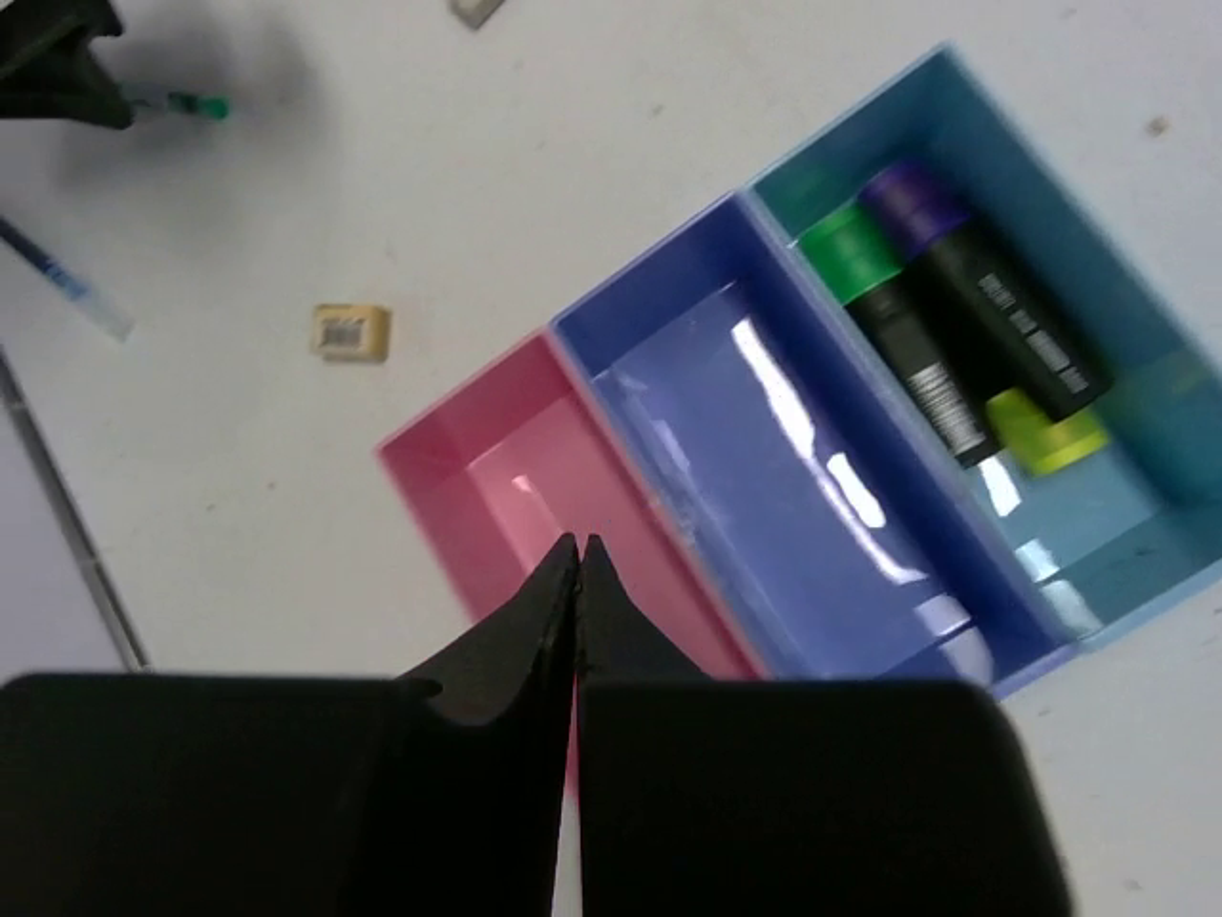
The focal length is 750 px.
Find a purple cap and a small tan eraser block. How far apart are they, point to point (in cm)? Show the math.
Purple cap: at (909, 201), depth: about 26.2 cm
Small tan eraser block: at (350, 333), depth: about 32.9 cm
Offset across the image: about 22.3 cm
Depth offset = 32.9 - 26.2 = 6.7 cm
Straight-line distance = sqrt(offset across the image^2 + depth offset^2) = sqrt(22.3^2 + 6.7^2) = 23.3 cm
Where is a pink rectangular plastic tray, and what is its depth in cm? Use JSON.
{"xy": [506, 467], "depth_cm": 31.6}
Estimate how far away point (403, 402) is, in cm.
33.4
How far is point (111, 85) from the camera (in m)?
0.341
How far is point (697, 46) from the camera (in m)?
0.314
